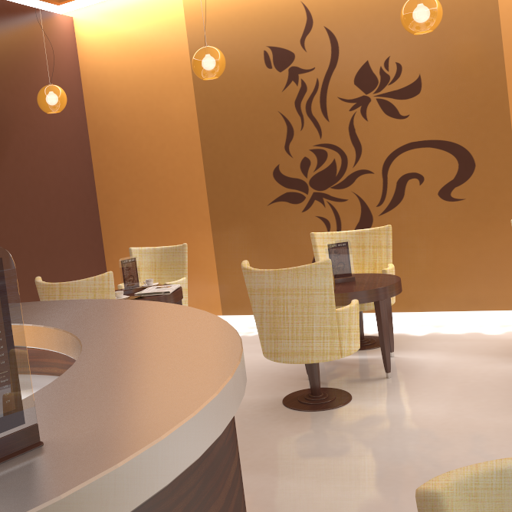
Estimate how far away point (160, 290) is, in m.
6.08
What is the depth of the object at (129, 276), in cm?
625.6
